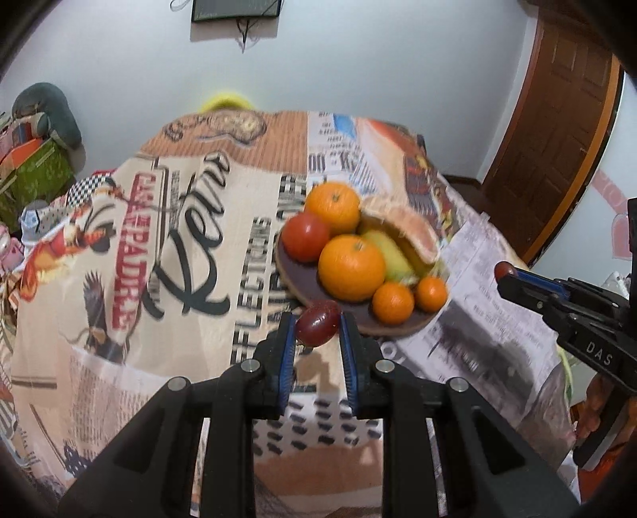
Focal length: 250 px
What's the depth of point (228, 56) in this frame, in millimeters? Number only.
804
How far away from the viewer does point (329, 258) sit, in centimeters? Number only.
21.4
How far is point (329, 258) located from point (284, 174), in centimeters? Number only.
23.0
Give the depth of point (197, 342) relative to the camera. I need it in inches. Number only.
7.2
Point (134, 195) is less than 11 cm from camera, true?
no
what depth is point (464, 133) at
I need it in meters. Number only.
1.492
